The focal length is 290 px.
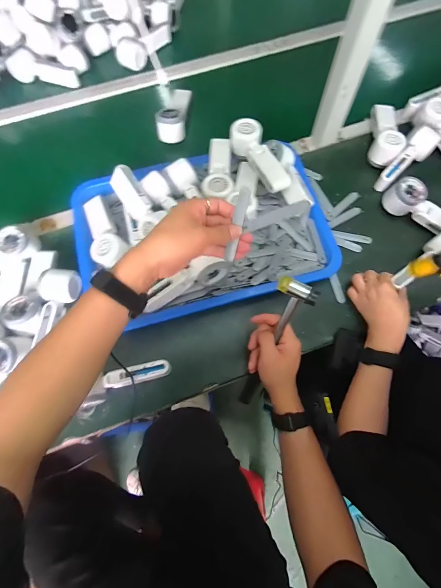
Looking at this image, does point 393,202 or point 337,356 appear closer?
point 337,356

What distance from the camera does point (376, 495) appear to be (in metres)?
0.390

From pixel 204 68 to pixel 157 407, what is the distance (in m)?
0.876

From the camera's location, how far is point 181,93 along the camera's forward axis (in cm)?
69.4

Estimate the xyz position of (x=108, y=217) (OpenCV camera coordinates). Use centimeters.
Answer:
(-22.2, -15.2, 57.7)

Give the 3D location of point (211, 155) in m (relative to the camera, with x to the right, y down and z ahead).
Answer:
(-0.018, -0.280, 0.593)

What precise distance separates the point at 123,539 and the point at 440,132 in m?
1.110

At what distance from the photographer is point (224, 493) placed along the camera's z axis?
65.0 centimetres

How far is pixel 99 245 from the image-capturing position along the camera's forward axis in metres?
0.533

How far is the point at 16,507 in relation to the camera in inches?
10.31

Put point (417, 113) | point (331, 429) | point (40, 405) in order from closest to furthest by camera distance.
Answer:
point (40, 405)
point (331, 429)
point (417, 113)

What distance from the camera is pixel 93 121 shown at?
117.4 cm

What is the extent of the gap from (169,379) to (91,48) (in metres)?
0.891

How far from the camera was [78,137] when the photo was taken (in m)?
1.172

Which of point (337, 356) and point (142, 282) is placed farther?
point (337, 356)

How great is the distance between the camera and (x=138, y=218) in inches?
21.13

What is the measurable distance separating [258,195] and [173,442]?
579 millimetres

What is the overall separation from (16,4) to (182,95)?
1.508 feet

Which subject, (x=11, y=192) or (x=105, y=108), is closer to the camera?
(x=11, y=192)

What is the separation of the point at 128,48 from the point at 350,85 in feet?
2.021

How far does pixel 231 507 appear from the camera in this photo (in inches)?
24.95

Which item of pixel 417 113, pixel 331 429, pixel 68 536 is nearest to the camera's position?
pixel 331 429

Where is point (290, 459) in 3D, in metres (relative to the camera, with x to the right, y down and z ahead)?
(0.102, 0.242, 0.428)
